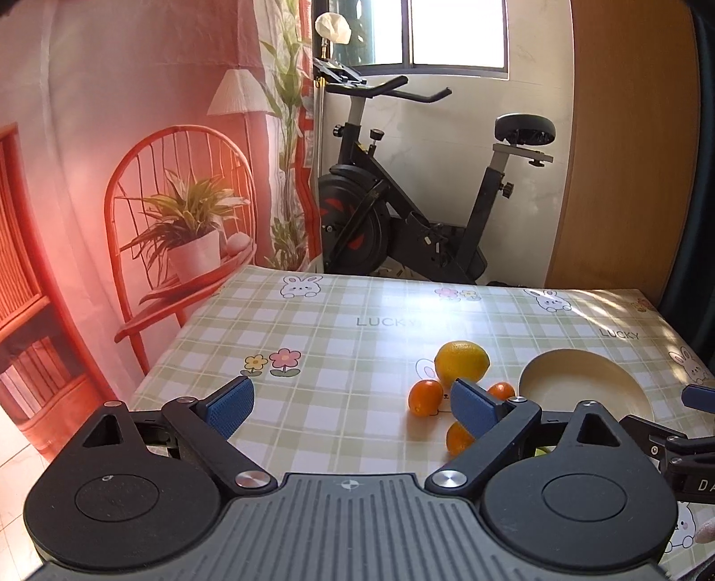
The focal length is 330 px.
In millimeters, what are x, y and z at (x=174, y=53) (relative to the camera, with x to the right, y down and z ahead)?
(-352, -496, 459)

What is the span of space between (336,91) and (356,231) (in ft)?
1.88

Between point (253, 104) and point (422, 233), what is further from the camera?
point (422, 233)

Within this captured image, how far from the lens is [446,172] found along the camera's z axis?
51.95 inches

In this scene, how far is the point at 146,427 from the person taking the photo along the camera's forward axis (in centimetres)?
8.2

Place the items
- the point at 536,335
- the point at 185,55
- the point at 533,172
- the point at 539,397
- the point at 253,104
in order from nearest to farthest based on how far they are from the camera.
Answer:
the point at 539,397
the point at 536,335
the point at 185,55
the point at 253,104
the point at 533,172

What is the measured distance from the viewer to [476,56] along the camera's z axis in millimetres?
1084

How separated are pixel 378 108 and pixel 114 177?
1.20 m

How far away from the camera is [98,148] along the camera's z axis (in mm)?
396

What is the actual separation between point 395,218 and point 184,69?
92.7 centimetres

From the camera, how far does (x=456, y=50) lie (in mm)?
1117

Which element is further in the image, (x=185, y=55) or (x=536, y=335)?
(x=185, y=55)

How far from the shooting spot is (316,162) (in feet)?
3.87

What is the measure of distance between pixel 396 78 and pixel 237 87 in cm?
44.1

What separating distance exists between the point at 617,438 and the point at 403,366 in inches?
13.62

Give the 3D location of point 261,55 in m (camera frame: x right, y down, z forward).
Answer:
(-0.232, -0.645, 0.677)

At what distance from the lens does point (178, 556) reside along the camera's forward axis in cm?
3.7

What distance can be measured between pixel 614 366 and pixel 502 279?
1.12 metres

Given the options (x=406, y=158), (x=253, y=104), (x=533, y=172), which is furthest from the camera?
(x=406, y=158)

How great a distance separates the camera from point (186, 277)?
646mm

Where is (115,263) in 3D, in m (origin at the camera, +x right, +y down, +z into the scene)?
(-0.424, -0.070, 0.493)

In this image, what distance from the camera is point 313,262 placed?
1323 millimetres
